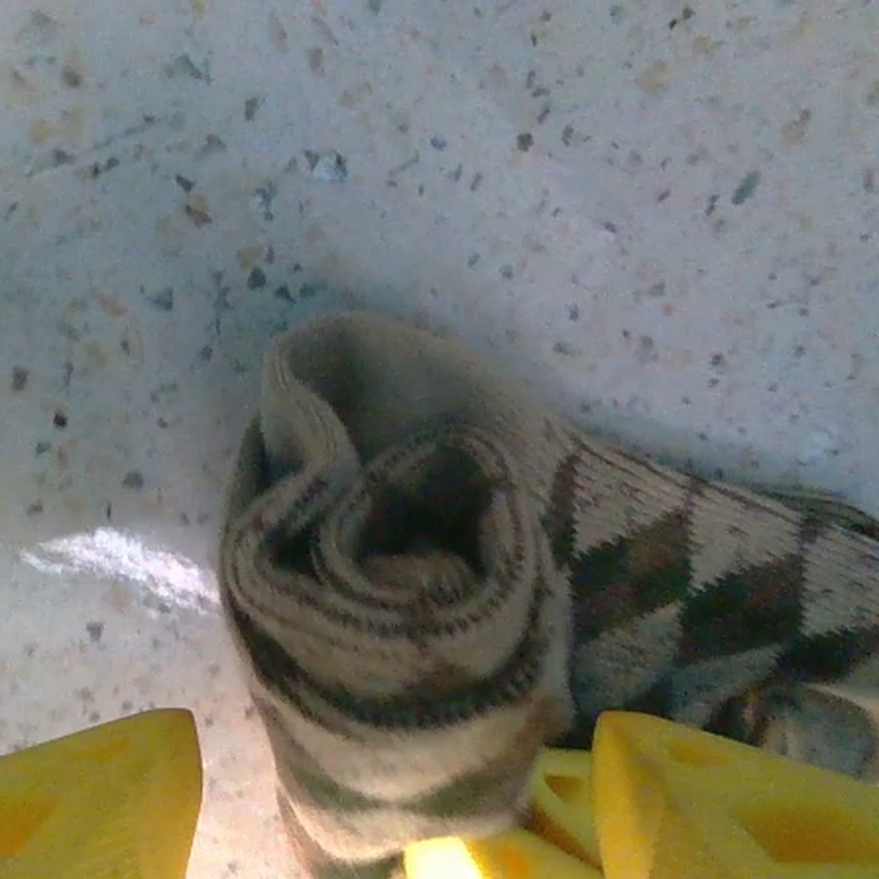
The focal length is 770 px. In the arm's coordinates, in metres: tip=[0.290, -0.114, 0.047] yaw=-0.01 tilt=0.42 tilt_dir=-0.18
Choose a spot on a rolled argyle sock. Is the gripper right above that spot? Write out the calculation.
Rolled argyle sock: pixel (404, 571)
Going straight down, the gripper lands at: (393, 752)
Gap right in the picture ≈ 0.006 m
Gap up in the picture ≈ 0.018 m
Picture right, in the arm's axes = (cos(yaw), sin(yaw)) = (cos(-0.01), sin(-0.01)) = (1.000, -0.010)
Picture up, in the arm's axes = (-sin(yaw), cos(yaw)) = (0.010, 1.000)
Move = gap right * picture right + gap up * picture up = 0.006 * (1.000, -0.010) + 0.018 * (0.010, 1.000) = (0.006, 0.018) m
Goal = tip + move = (0.290, -0.114) + (0.006, 0.018) = (0.296, -0.096) m
Distance to move = sqrt(0.006^2 + 0.018^2) = 0.019 m
Lined up (within 0.02 m)? 0.019 < 0.02, so yes
